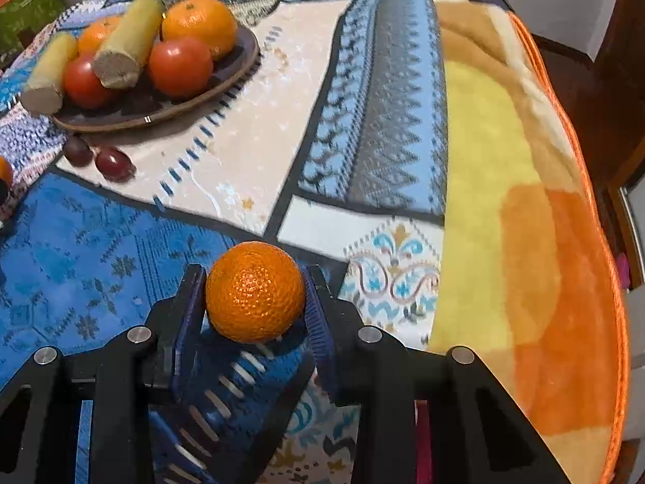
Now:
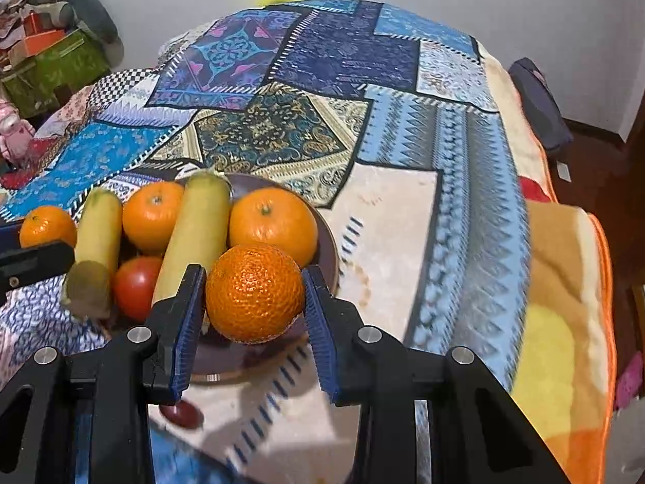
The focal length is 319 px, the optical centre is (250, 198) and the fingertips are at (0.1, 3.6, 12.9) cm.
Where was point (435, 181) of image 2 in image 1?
[350, 2]
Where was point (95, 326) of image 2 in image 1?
[50, 121]
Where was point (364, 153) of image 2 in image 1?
out of view
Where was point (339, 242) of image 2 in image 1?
[261, 40]
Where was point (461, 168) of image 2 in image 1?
out of view
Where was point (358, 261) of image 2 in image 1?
[277, 46]
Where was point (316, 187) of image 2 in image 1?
[244, 18]
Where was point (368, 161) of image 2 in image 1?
[292, 0]
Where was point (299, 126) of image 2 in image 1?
out of view
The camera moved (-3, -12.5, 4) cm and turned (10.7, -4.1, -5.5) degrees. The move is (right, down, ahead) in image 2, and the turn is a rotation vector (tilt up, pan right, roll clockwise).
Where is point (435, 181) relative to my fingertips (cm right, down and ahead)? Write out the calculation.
In image 1: (350, 2)
Lens distortion: too large to triangulate
Estimated depth ~ 26.3 cm
Right of the camera ~ 17.4 cm
Down from the camera ~ -1.6 cm
From the fingertips = (right, down, depth) - fingertips = (17.4, -1.6, 26.3) - (0.1, 3.6, 12.9) = (17.3, -5.2, 13.4) cm
If I closed now, would that point be between the fingertips? no
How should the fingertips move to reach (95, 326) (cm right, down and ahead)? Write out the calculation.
In image 1: (50, 121)
Lens distortion: too large to triangulate
Estimated depth ~ 21.3 cm
Right of the camera ~ -12.1 cm
Down from the camera ~ 9.9 cm
From the fingertips = (right, down, depth) - fingertips = (-12.1, 9.9, 21.3) - (0.1, 3.6, 12.9) = (-12.2, 6.3, 8.4) cm
If I closed now, would that point be between the fingertips? no
